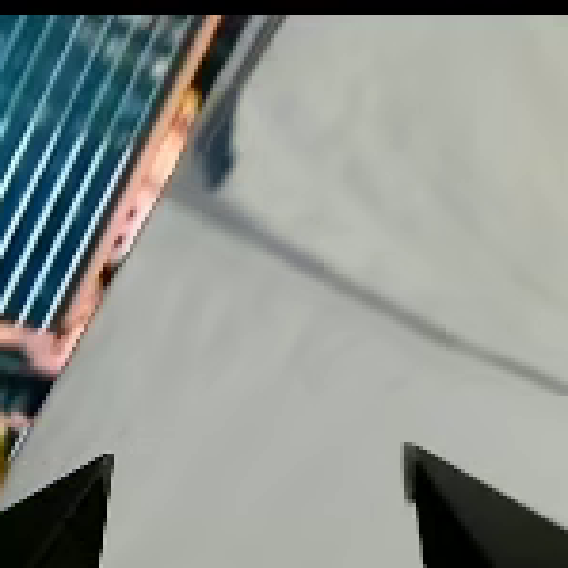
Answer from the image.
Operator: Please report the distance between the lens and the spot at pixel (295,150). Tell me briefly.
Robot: It's roughly 26.5cm from the lens.
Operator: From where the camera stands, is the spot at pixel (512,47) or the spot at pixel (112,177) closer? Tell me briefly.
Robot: Should be the spot at pixel (112,177).
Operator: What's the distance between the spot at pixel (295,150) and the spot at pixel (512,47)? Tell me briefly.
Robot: I get 8.0cm.
